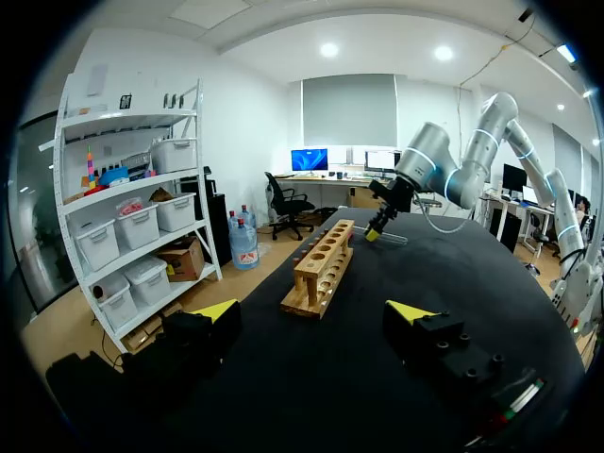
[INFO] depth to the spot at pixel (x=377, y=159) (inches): 102
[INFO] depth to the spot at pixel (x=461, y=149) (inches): 78
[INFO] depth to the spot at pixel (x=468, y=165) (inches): 14
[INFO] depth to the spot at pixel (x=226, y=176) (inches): 85
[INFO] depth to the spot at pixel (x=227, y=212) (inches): 90
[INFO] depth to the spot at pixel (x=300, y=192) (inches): 124
